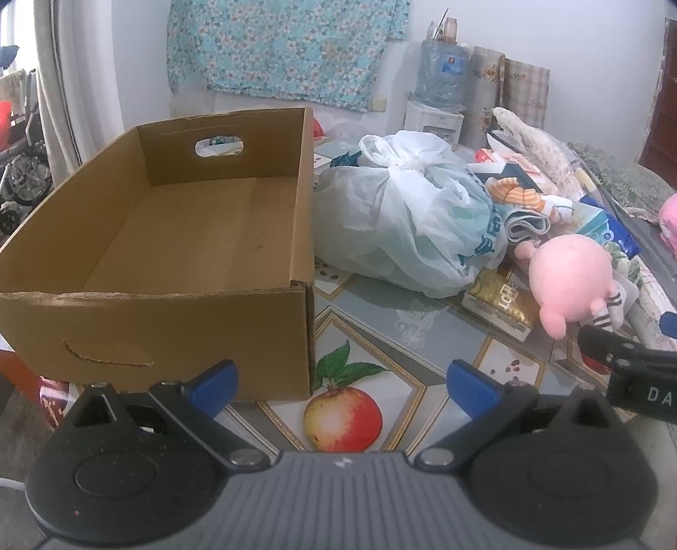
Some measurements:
Query: Could you estimate how far the point at [363, 162] is from the camera, in cm? Number only.
Result: 35.4
Query: In this image, which is closer: the point at [394, 264] or the point at [107, 115]?
Result: point at [394, 264]
Query: Give me the depth of the point at [399, 17]. (Unit: cm) Number only.
Result: 136.1
Query: how far away is the point at [559, 230] from the camera in this shot
(Unit: cm) Number only.
Result: 34.1
